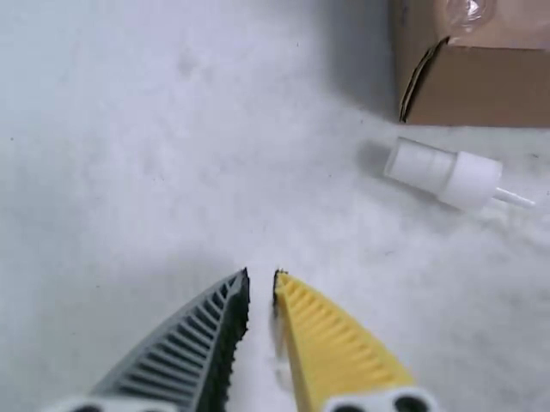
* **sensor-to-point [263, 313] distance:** 0.154m
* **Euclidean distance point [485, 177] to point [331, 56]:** 0.091m
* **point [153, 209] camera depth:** 0.169m
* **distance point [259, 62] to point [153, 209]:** 0.089m
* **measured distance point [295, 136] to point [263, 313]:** 0.080m
